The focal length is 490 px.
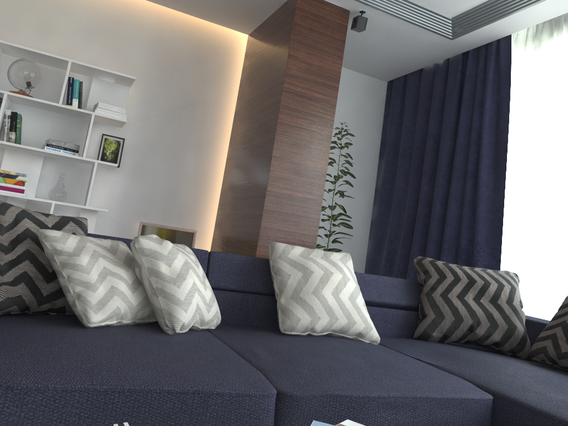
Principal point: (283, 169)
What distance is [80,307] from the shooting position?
1.57 meters

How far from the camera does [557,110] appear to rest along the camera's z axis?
11.3 ft

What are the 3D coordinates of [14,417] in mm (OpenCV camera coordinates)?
(-583, 538, 1060)

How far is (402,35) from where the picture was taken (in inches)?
162

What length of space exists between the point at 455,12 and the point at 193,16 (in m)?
2.28

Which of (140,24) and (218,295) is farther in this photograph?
(140,24)

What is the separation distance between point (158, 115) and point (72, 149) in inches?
31.9

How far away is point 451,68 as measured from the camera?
435cm

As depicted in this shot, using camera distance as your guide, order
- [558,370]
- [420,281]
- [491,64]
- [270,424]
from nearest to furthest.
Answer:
[270,424] → [558,370] → [420,281] → [491,64]

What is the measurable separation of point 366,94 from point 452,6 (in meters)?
1.66

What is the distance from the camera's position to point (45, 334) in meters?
1.42

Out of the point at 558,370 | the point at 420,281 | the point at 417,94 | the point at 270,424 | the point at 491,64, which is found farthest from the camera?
the point at 417,94

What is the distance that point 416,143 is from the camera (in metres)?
4.57

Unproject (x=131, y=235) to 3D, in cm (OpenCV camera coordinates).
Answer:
(-128, 56, 412)

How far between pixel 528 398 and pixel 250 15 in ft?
11.3

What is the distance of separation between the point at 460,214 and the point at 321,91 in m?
1.51

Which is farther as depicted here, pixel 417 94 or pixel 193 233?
pixel 417 94

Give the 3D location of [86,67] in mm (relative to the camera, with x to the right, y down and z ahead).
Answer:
(-1538, -790, 3822)

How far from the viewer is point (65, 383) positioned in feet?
3.67

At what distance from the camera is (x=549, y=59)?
3609 millimetres

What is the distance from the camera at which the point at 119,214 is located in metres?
4.09

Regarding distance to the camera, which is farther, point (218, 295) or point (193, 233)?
point (193, 233)

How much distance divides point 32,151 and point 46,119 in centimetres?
35
